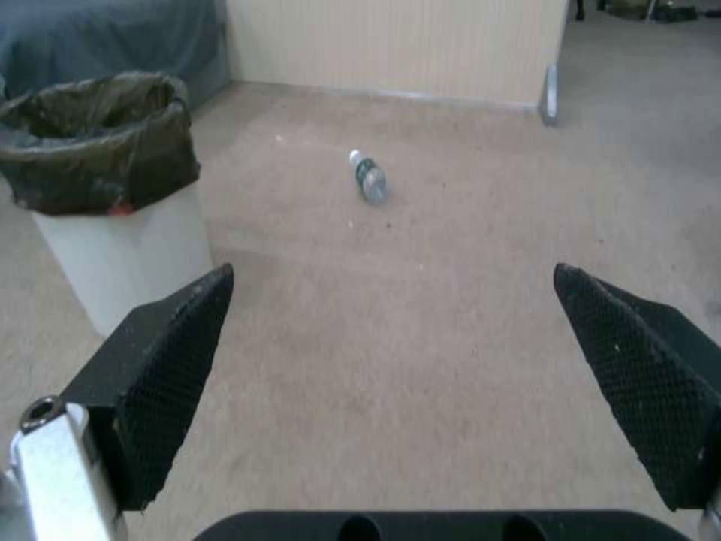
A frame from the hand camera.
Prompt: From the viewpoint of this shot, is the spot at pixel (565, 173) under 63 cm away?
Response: No.

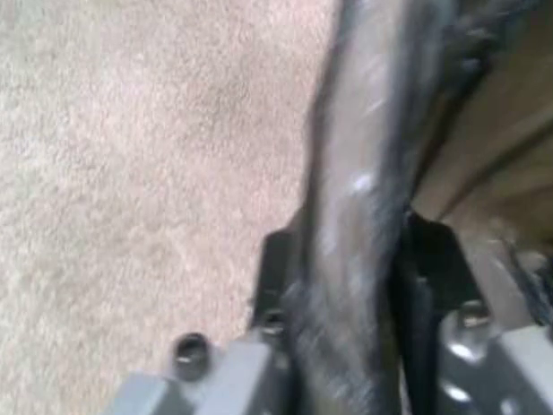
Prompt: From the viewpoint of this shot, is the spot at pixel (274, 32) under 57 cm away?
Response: Yes.

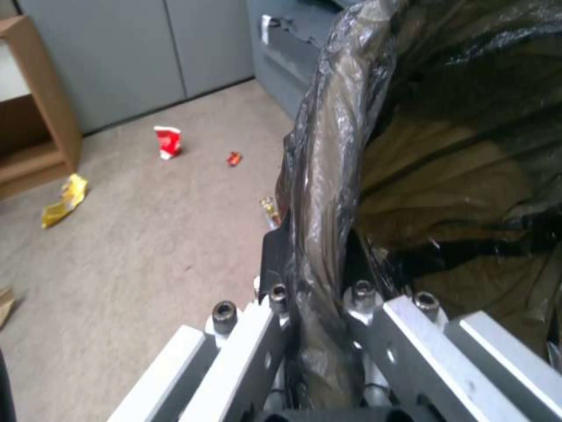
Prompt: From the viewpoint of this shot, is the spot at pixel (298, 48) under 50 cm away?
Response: No.

